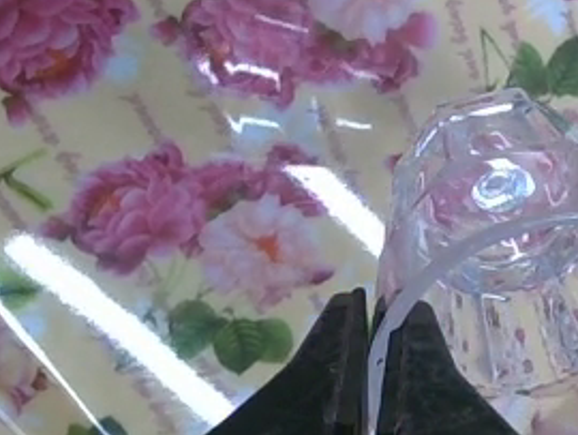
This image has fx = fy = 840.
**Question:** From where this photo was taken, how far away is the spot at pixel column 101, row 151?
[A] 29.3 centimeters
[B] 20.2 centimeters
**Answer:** B

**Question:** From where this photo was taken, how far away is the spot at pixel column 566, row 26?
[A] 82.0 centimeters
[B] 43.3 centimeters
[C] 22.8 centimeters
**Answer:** C

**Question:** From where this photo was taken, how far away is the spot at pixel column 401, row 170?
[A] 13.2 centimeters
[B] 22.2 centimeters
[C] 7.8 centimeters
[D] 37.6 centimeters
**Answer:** B

